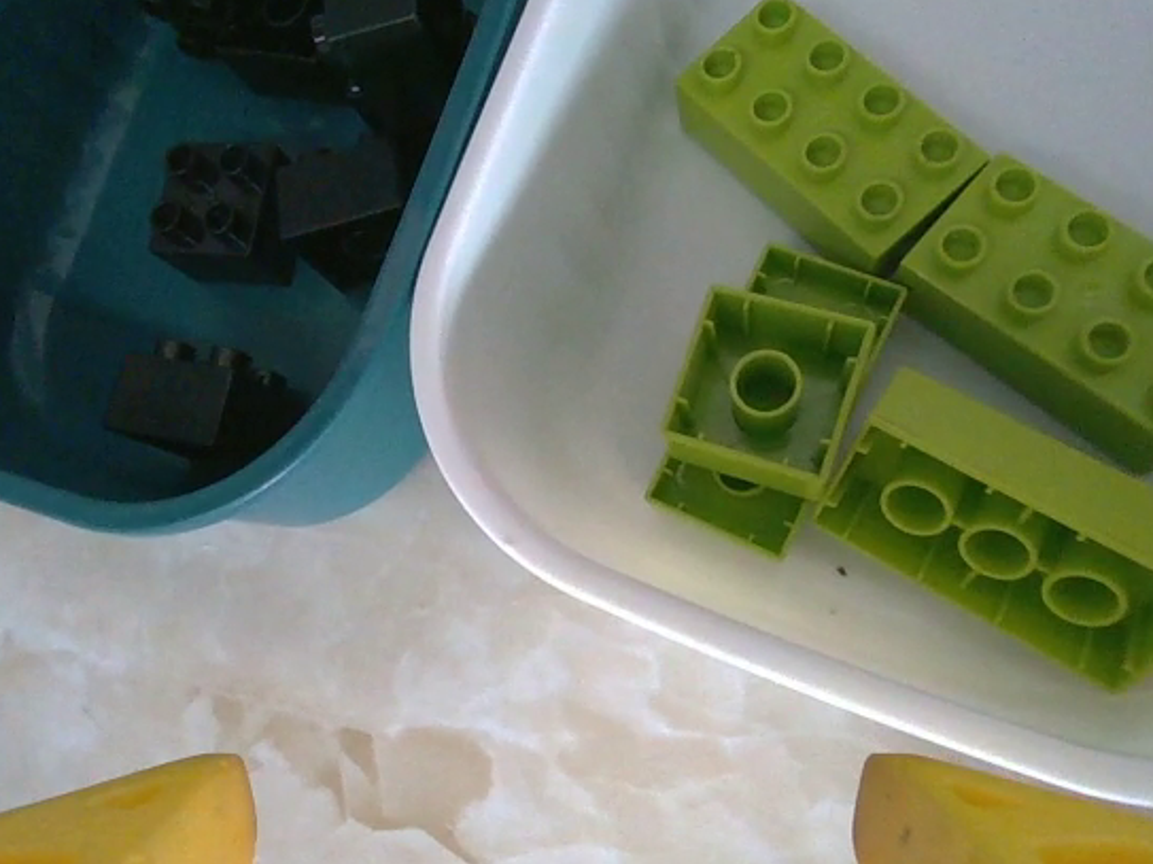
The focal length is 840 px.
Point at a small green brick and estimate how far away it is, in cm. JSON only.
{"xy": [773, 372], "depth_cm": 15.7}
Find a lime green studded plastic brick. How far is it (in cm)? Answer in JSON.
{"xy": [1075, 557], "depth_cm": 14.5}
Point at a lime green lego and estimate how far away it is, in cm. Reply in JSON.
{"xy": [807, 122], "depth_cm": 17.9}
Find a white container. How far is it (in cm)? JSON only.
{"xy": [589, 223], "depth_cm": 19.1}
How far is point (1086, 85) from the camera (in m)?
0.186
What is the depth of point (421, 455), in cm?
20.2
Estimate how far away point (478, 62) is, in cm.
15.0
